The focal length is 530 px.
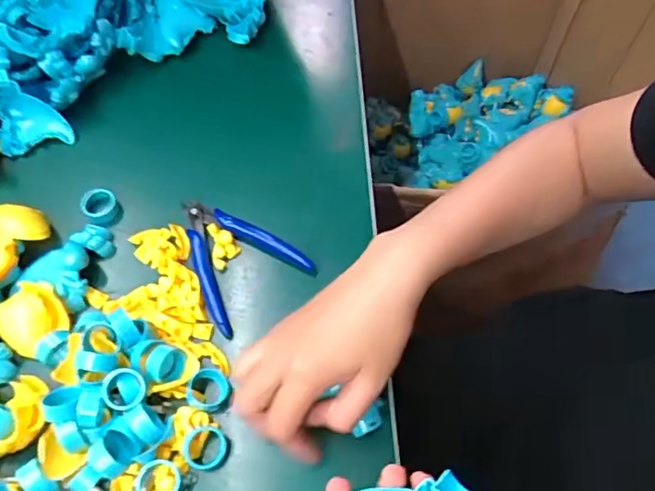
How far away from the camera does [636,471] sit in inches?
13.92

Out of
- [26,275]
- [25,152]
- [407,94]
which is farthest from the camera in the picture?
[407,94]

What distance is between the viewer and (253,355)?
1.075 ft

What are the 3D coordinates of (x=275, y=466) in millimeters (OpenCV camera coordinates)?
(-33, 142, 347)

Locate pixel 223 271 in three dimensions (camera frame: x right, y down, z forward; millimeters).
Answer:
(-78, 20, 408)

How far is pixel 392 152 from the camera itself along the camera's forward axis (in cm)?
95.1

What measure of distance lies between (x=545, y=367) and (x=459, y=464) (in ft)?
0.308

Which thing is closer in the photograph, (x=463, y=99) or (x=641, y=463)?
(x=641, y=463)

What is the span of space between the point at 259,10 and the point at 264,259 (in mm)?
254

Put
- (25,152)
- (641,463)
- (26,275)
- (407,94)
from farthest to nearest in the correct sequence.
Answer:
(407,94) → (25,152) → (26,275) → (641,463)

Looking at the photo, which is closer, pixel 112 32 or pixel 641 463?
pixel 641 463

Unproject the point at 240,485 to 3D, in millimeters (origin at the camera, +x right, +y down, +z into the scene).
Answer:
(-55, 152, 342)

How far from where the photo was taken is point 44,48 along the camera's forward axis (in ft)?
1.498

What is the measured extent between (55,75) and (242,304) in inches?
10.41

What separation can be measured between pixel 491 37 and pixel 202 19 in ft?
2.281

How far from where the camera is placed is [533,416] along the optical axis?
0.378 metres

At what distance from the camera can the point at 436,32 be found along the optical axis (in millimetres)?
991

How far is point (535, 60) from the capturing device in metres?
1.085

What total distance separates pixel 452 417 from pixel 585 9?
801mm

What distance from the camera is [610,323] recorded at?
14.61 inches

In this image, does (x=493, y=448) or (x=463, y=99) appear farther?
(x=463, y=99)

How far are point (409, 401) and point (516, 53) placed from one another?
902mm

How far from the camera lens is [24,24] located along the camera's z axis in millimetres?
483
